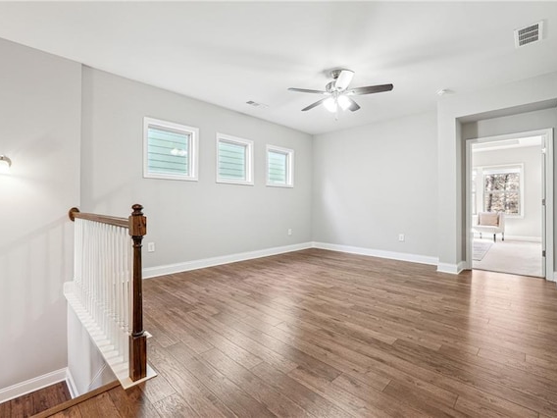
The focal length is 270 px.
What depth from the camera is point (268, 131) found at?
5730 millimetres

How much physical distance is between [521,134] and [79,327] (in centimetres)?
624

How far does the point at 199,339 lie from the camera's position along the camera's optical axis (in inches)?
86.7

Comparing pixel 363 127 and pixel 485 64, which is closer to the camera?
pixel 485 64

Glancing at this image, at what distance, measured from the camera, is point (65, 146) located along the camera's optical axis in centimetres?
306

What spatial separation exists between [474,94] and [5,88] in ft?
19.4

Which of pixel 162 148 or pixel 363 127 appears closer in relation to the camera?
pixel 162 148

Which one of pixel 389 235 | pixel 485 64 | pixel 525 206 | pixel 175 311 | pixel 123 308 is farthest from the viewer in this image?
pixel 525 206

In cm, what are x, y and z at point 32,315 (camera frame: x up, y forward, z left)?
(-112, 279, 259)

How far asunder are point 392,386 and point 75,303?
2926mm

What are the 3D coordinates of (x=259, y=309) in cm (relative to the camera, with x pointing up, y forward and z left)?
(-104, 283, 20)

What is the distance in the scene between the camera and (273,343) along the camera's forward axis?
7.03 feet

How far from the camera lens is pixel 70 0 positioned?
222cm

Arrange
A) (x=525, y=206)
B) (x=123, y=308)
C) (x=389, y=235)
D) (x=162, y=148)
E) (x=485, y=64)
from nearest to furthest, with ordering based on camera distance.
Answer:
(x=123, y=308), (x=485, y=64), (x=162, y=148), (x=389, y=235), (x=525, y=206)

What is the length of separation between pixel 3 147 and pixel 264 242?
413 cm

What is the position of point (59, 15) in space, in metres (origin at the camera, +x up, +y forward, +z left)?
(1.74, 2.40, 1.98)

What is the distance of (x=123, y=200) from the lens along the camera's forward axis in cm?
373

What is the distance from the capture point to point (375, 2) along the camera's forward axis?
2.29 m

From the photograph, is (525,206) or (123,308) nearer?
(123,308)

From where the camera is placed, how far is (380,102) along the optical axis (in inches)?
181

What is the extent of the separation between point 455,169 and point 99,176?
5212 millimetres

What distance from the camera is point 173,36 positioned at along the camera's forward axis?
2.75 m

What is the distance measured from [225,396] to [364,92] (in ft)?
10.8
